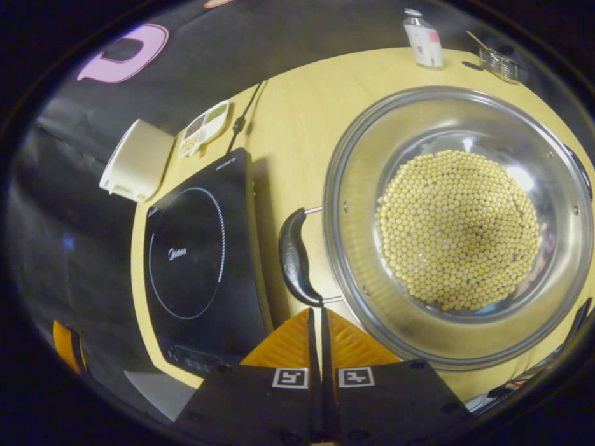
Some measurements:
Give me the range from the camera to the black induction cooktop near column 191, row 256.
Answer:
Around 23.8cm
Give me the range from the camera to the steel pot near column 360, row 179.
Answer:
Around 17.9cm
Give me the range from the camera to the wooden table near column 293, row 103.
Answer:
Around 32.8cm
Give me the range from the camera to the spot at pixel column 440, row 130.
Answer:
Around 16.6cm
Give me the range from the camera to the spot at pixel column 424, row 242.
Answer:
Around 17.0cm
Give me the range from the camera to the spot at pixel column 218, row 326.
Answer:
Around 19.4cm
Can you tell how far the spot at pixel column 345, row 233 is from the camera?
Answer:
Around 15.3cm
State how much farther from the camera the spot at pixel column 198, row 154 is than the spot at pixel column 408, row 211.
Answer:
Around 22.6cm
